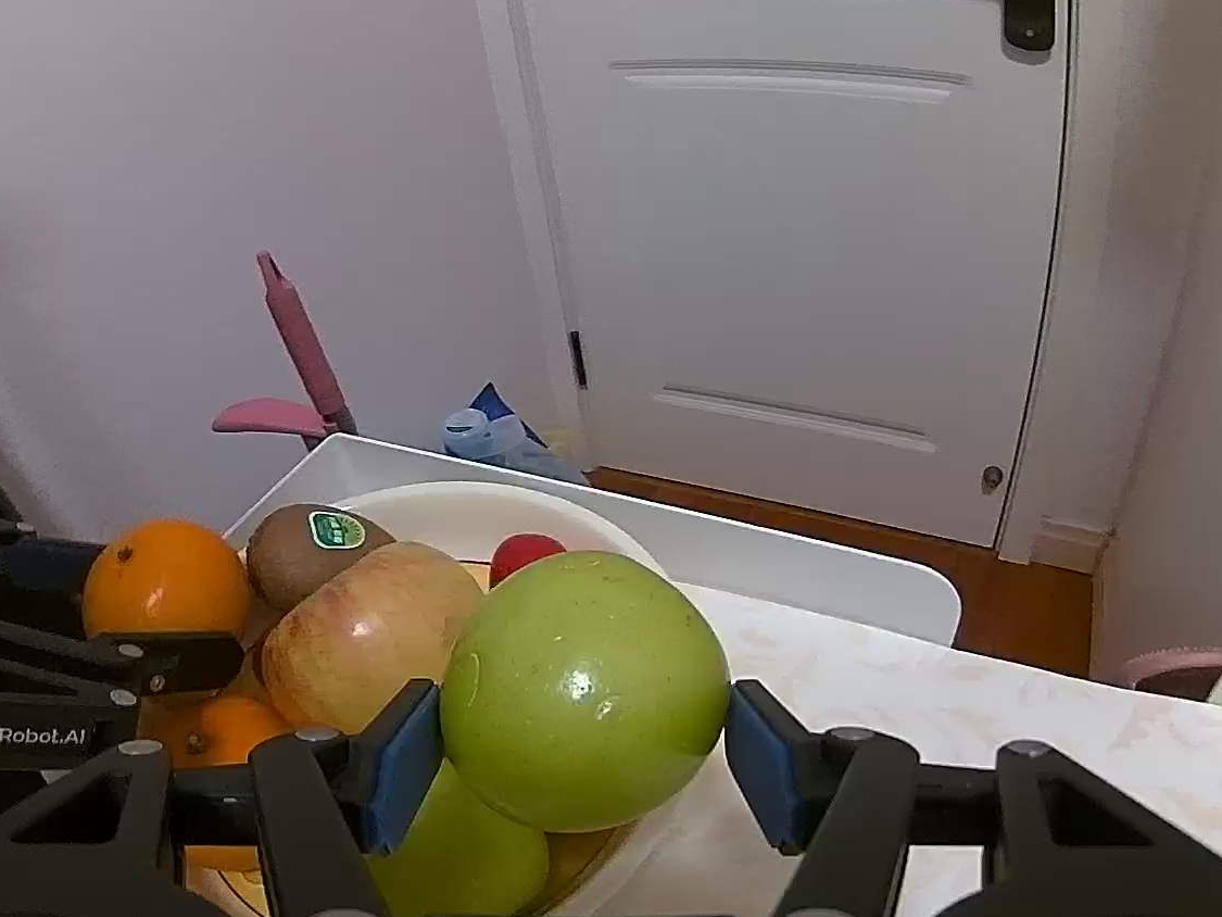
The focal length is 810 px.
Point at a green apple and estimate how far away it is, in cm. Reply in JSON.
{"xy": [588, 681], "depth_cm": 11.9}
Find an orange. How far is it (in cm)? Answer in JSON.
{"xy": [165, 574], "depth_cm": 22.6}
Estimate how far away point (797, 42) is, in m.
0.889
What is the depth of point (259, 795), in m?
0.080
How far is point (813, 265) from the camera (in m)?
1.094
